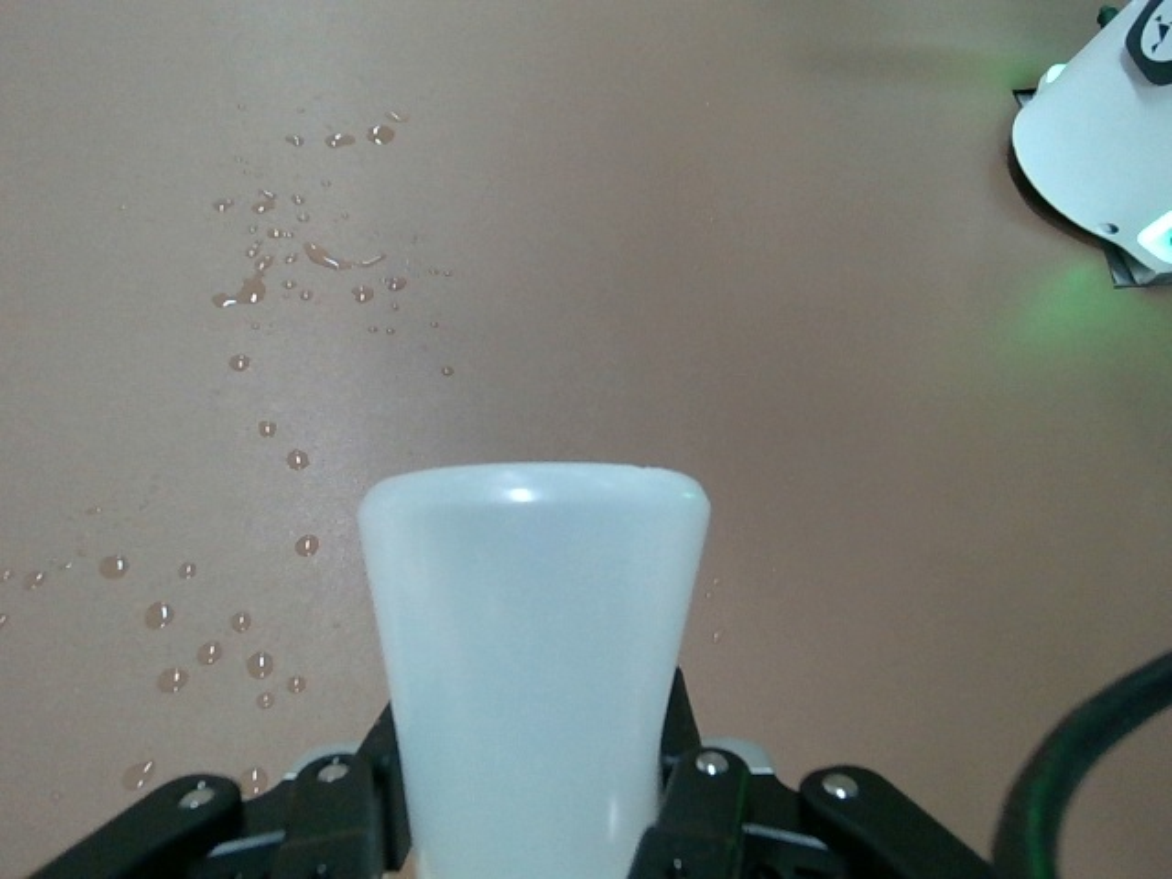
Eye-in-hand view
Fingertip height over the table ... 163 mm
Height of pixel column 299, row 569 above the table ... 0 mm
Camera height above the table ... 337 mm
